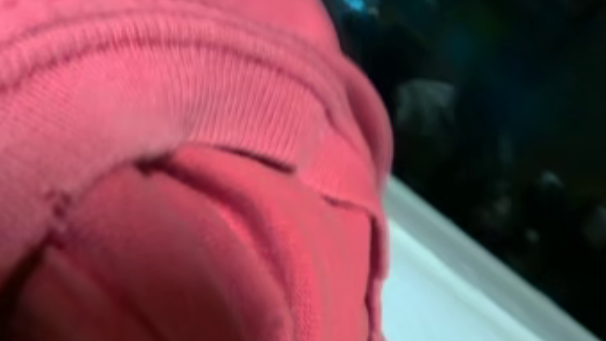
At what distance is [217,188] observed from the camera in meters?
0.085

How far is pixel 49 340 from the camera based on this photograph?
74 mm

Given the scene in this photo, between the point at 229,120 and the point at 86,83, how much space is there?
21mm

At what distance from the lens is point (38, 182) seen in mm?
73

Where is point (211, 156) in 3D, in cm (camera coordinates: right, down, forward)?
(-1.4, -0.2, 8.5)

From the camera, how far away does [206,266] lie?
78mm

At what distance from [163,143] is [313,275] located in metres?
0.031

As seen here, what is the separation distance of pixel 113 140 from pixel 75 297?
0.86 inches

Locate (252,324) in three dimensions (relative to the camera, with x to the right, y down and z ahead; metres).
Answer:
(-0.007, 0.023, 0.084)

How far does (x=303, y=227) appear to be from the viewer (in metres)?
0.091

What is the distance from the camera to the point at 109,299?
73 mm

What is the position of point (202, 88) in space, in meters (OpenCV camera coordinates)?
(-0.015, -0.012, 0.086)

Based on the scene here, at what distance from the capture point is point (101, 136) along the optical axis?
7.7cm

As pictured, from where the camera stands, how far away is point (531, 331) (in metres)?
0.351

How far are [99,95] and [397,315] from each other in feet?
0.979

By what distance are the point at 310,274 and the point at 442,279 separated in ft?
0.879

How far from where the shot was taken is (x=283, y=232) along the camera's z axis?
8.8 cm

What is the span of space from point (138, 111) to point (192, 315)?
0.096 ft
